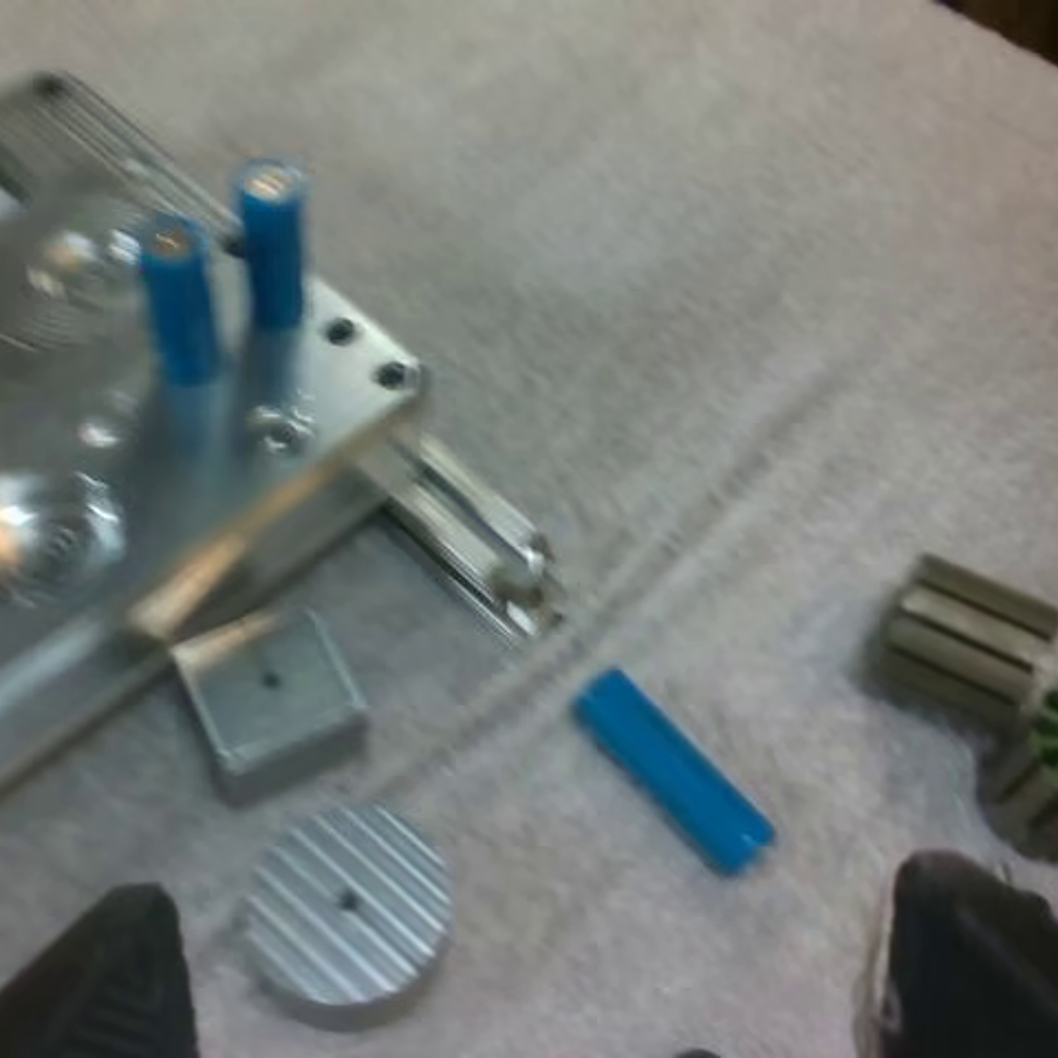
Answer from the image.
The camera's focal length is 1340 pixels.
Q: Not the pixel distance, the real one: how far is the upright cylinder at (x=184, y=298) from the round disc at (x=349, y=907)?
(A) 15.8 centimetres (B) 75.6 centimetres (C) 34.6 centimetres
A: A
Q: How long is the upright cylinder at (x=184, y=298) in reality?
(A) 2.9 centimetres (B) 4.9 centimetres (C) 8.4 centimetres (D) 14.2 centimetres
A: B
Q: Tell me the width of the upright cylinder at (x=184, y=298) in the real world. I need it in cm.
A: 1.6 centimetres
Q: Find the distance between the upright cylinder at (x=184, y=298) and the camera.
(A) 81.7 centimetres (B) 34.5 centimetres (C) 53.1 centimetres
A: B
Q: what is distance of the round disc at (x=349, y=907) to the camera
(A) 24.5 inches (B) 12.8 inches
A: B
